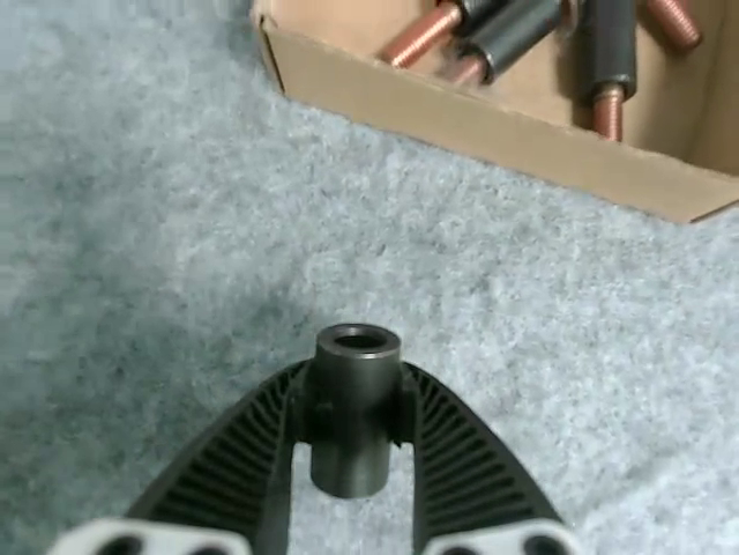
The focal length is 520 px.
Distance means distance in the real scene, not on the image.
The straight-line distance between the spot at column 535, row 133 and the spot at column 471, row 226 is 36 mm.
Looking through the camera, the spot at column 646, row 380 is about 163 mm away.
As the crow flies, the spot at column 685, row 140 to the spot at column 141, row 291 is 188 mm.
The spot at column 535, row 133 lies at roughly 151 mm from the camera.
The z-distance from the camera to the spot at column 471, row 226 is 173 mm.
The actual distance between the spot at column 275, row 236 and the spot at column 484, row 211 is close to 70 mm.
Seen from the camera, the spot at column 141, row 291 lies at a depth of 164 mm.
